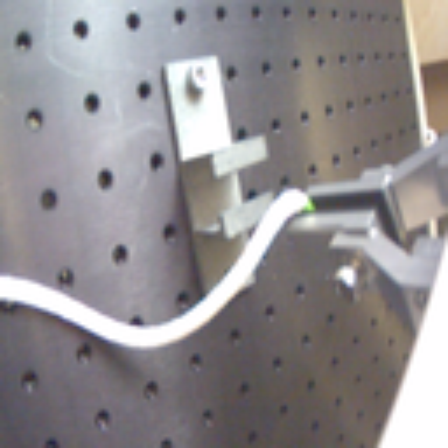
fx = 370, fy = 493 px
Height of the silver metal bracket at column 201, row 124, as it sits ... 0.028 m
